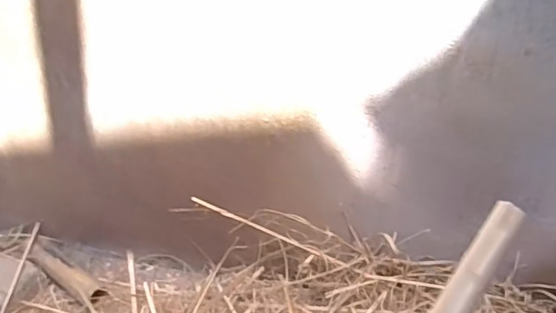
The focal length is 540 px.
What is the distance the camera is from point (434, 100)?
0.79m

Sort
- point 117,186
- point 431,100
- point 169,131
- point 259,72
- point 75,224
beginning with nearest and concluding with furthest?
1. point 431,100
2. point 259,72
3. point 169,131
4. point 117,186
5. point 75,224

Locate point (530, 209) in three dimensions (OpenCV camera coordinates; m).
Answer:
(0.408, 0.085, 0.852)

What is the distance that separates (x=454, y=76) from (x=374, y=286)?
0.42 meters

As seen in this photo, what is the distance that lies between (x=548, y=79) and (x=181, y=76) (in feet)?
1.88

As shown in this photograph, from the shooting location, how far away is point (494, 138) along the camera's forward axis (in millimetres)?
807

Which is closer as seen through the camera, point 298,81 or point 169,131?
point 298,81

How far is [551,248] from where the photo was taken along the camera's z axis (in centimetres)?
87.4

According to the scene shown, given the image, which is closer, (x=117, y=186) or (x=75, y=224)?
(x=117, y=186)

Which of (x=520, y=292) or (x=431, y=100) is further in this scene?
(x=520, y=292)

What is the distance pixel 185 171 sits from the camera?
102.4 cm

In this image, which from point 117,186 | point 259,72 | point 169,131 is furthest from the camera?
point 117,186

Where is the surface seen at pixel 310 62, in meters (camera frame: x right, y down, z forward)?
(0.050, -0.142, 0.833)

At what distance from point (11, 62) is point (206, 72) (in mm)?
738

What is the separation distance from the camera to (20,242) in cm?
128.4

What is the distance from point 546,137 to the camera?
78.0 cm

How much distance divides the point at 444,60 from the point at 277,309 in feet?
1.81

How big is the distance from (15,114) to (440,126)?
3.644ft

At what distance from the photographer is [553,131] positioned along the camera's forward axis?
0.77 meters

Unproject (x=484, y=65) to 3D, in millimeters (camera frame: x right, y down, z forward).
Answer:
(284, -125, 738)

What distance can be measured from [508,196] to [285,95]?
1.305 feet

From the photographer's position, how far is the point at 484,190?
0.87m

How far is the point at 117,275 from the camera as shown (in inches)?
47.97
